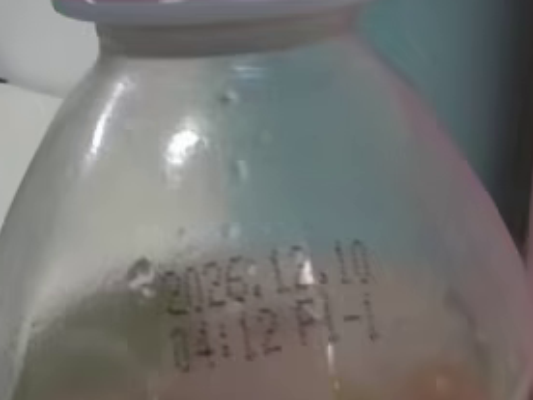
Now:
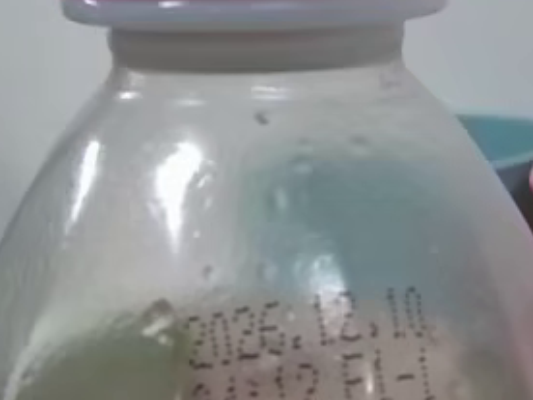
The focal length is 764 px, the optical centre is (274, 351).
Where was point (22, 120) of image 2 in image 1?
out of view
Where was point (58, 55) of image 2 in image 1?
out of view
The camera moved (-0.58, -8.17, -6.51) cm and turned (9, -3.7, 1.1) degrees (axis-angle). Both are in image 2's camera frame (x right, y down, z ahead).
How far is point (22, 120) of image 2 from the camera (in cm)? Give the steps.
Match in image 1: out of view, so can't triangulate
Depth ≈ 90.2 cm
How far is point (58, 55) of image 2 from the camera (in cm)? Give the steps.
Match in image 1: out of view, so can't triangulate
Depth ≈ 78.3 cm
